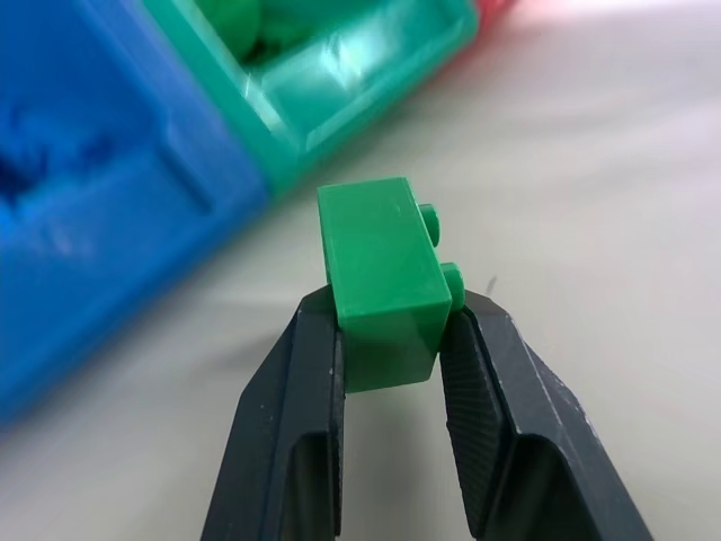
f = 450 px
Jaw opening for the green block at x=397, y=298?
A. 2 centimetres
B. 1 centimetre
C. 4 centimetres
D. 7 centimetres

A.

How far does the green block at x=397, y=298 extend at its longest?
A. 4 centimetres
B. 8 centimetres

A.

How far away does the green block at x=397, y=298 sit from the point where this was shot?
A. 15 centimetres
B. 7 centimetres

B.

